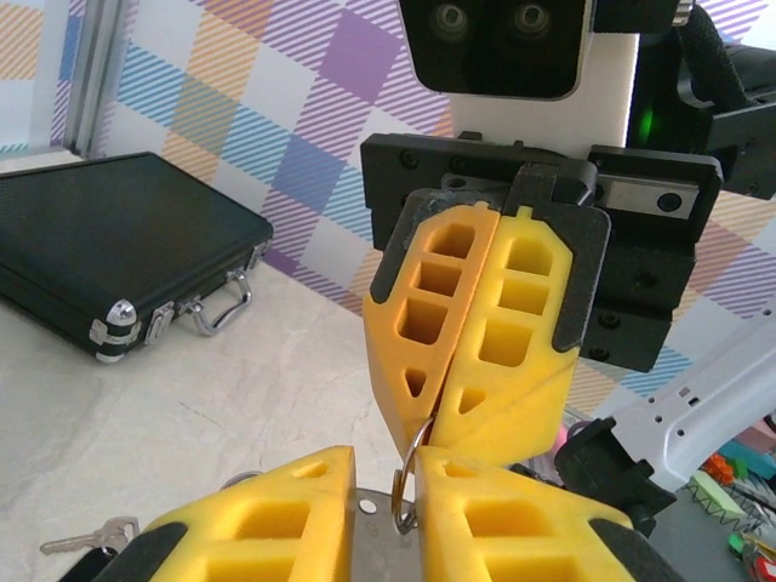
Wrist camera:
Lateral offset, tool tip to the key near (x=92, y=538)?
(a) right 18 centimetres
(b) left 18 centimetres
(b) left 18 centimetres
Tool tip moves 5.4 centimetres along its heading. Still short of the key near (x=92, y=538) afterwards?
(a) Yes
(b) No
(a) Yes
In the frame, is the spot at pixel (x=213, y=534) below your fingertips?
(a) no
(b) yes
(b) yes
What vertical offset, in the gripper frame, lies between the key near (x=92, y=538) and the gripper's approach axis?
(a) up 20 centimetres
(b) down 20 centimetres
(b) down 20 centimetres
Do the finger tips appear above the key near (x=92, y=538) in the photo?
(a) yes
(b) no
(a) yes
